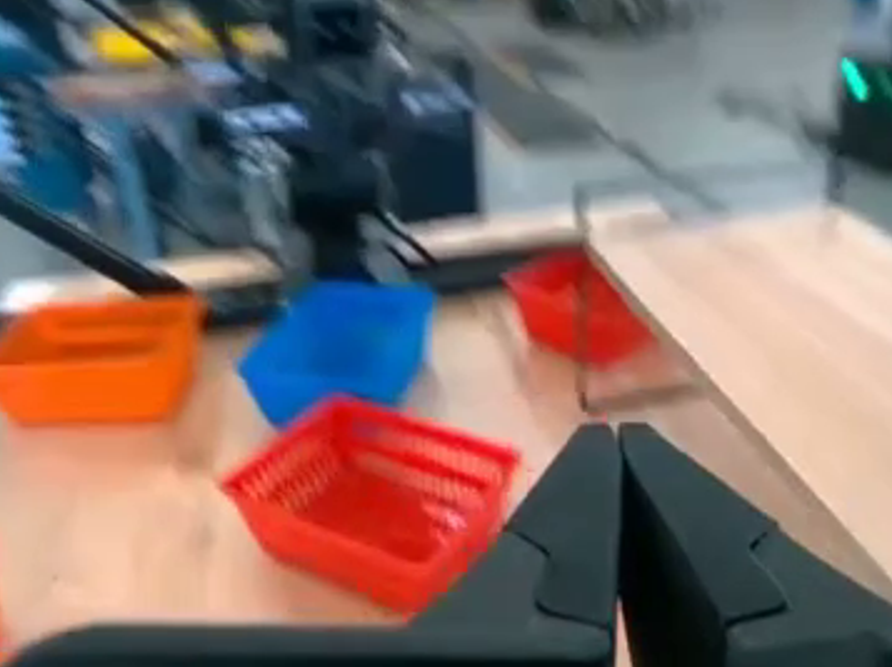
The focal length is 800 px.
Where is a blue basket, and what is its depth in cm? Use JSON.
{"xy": [341, 345], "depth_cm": 70.8}
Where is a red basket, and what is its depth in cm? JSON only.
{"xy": [368, 495], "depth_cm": 55.1}
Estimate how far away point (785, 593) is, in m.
0.063
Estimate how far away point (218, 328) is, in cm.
76.3
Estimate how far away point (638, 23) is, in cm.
497.7
